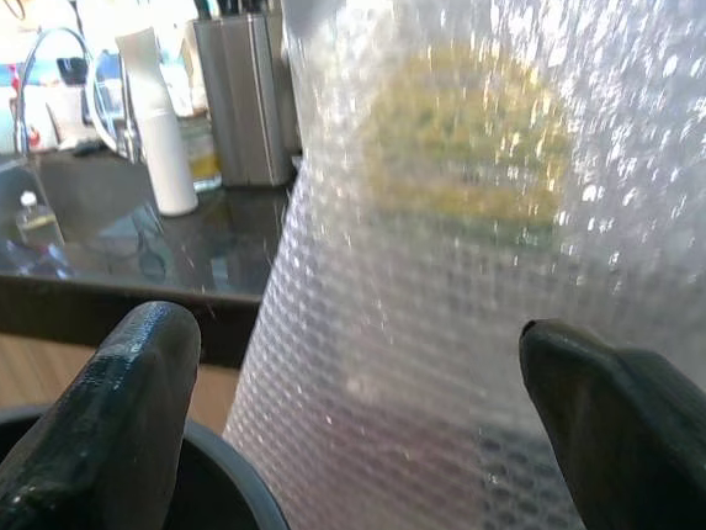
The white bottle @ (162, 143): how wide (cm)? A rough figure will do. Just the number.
5
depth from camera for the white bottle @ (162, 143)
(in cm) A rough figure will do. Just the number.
67
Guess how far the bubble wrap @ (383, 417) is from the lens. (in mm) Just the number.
230
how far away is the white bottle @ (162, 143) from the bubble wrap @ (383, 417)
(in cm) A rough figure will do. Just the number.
56
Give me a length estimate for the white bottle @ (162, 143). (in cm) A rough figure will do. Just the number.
23
